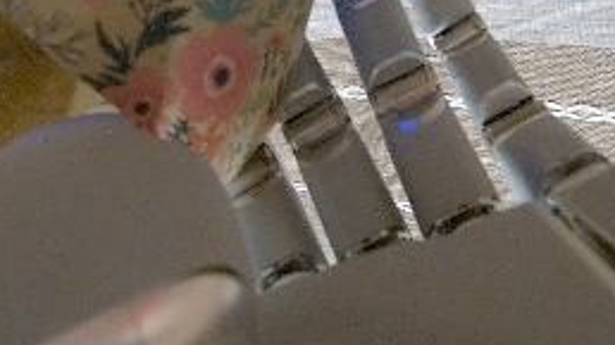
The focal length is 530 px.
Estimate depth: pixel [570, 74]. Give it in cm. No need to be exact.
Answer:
43 cm
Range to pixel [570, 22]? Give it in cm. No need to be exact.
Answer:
42 cm
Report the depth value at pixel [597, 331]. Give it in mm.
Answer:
59 mm
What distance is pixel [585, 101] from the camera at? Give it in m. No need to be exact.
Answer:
0.44 m
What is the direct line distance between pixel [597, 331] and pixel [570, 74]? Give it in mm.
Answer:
431 mm
